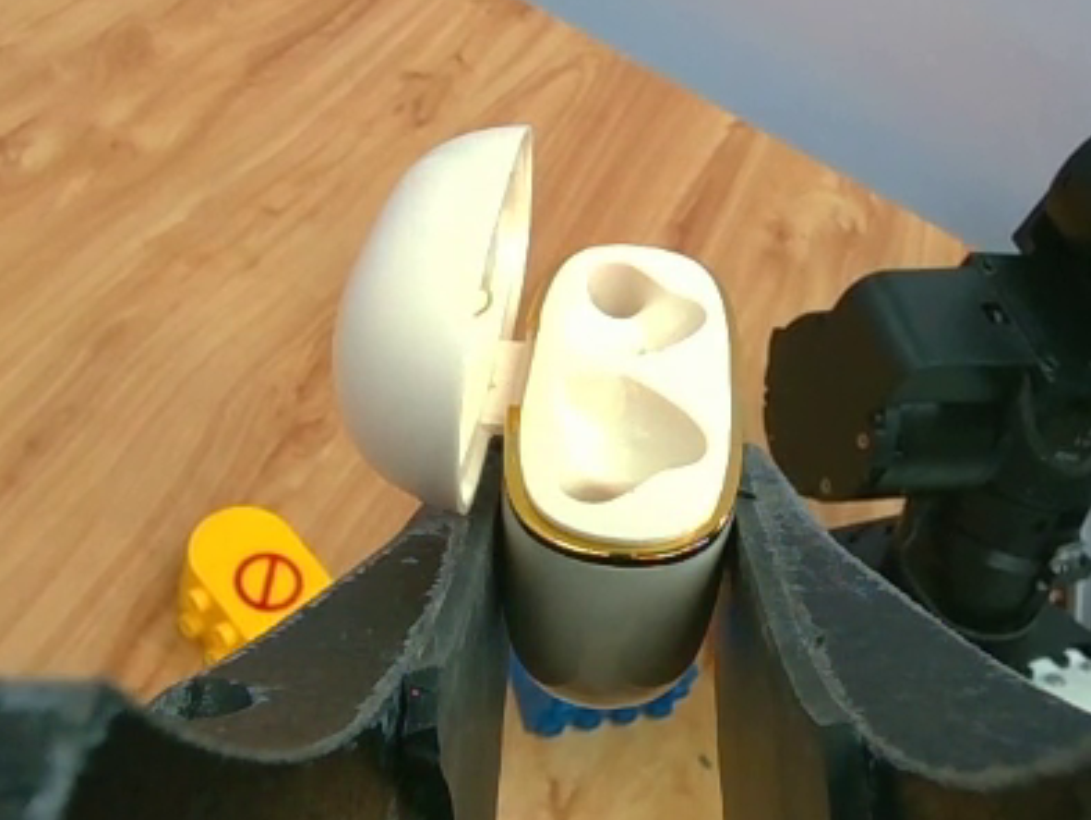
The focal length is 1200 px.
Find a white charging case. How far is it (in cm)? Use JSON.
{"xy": [596, 380], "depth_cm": 11.9}
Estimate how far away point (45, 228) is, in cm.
52.8
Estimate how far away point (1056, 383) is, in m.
0.33
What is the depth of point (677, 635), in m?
0.12
